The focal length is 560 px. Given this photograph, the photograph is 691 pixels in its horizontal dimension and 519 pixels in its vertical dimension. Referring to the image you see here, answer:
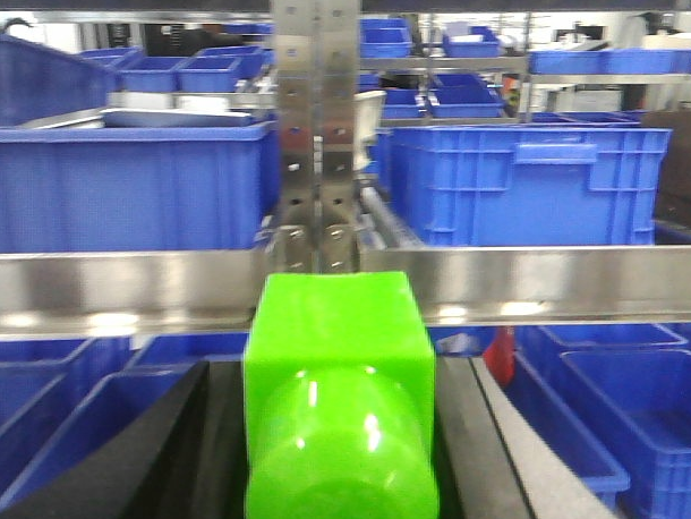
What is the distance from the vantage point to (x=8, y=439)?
999 mm

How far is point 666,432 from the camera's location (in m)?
1.248

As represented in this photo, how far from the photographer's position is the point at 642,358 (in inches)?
48.58

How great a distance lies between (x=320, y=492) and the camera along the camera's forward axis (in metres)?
0.079

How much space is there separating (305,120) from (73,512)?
666 millimetres

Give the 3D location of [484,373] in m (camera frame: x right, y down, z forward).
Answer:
(0.027, 0.022, 0.109)

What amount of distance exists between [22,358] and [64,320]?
80.2 cm

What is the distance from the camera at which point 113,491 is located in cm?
7.1

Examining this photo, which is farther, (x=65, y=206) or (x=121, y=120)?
(x=121, y=120)

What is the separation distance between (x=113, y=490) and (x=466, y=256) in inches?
24.65

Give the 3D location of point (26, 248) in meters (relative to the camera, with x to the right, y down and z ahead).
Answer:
(-0.390, -0.013, 0.678)

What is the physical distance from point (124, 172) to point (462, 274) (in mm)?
425

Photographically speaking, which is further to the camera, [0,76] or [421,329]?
[0,76]

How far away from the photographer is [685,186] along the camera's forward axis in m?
1.055

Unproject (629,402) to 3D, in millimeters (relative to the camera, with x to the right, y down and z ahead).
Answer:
(626, 316, 1279)

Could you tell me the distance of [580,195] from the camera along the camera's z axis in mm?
785

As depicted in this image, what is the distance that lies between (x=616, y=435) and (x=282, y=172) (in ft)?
2.605

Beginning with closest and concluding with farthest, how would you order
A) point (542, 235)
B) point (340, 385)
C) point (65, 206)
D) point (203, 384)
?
point (340, 385) → point (203, 384) → point (65, 206) → point (542, 235)

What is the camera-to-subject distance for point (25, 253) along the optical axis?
664 millimetres

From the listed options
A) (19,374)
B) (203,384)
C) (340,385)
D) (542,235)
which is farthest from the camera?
(19,374)

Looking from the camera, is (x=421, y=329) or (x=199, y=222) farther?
(x=199, y=222)

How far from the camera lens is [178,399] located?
0.097 meters

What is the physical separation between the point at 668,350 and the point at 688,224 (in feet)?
1.433
